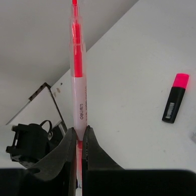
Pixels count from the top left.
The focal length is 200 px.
What's the distance from my viewpoint to the point at (83, 126) in centimeters? Reply in plain English.
13.2 cm from the camera.

The point at (61, 29) is how far from the camera in centimeters? Reply in plain English.
Depth: 64.1 cm.

Give the depth of the point at (65, 84) relative to the camera. [centimeters] Reply in plain English.
Looks like 65.6 cm.

how far apart the point at (170, 64) and the point at (65, 84)
[centimeters] Reply in plain English.
I get 33.4 cm.

Between the point at (128, 45) and the point at (119, 19), which is nearer the lens? Reply in plain English.
Should be the point at (128, 45).

Find the real distance, not the image one, between the point at (61, 29) and the point at (129, 92). [centimeters] Reply in plain English.
32.2 cm

What's the range from the camera to the point at (170, 64) in centimeters? Reply in plain English.
Approximately 45.6 cm.

How far is the point at (129, 92) from me, looking through this camera in centimeters? Reply in plain English.
Its depth is about 48.4 cm.

